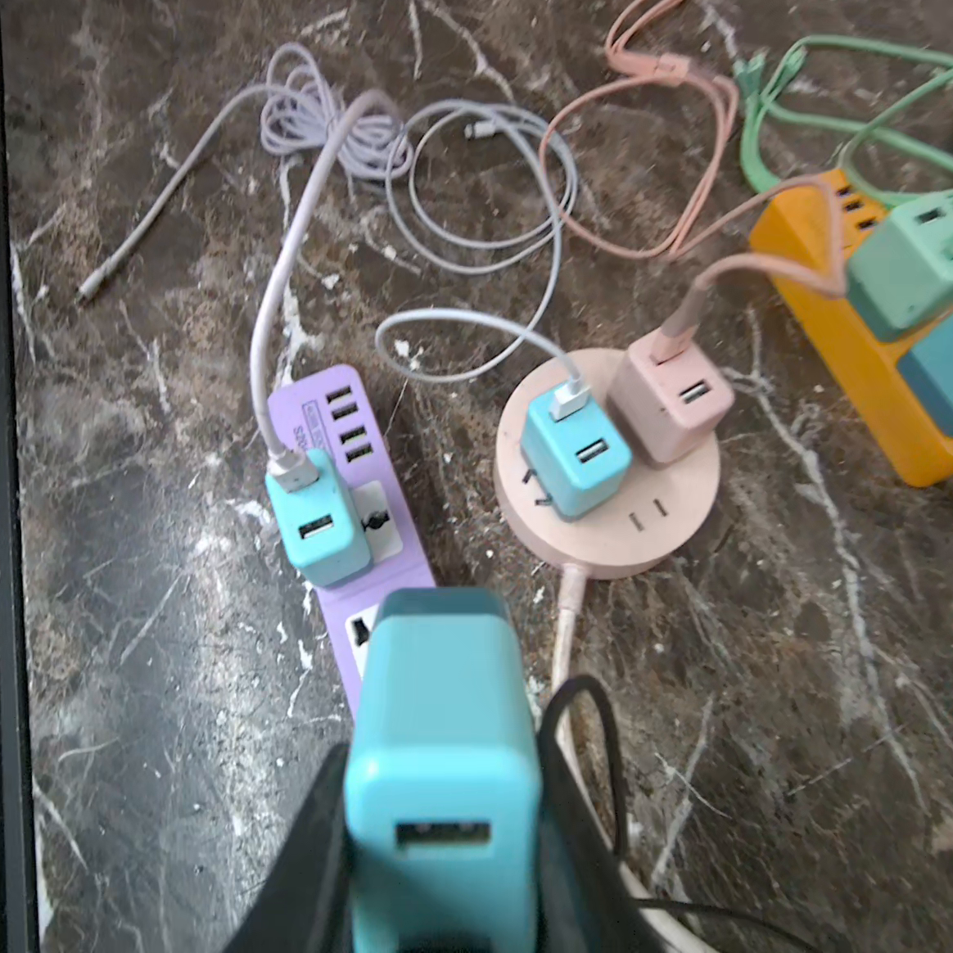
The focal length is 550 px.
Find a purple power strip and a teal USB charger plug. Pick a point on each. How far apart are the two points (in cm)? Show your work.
Purple power strip: pixel (322, 412), depth: about 26.5 cm
Teal USB charger plug: pixel (441, 787), depth: about 7.0 cm
Offset across the image: about 8.3 cm
Depth offset = 26.5 - 7.0 = 19.5 cm
Total distance = sqrt(offset across the image^2 + depth offset^2) = sqrt(8.3^2 + 19.5^2) = 21.2 cm
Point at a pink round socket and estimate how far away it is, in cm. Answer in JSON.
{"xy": [643, 525], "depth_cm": 23.8}
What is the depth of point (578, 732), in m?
0.239
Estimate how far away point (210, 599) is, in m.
0.268
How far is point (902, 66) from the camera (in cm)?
36.2
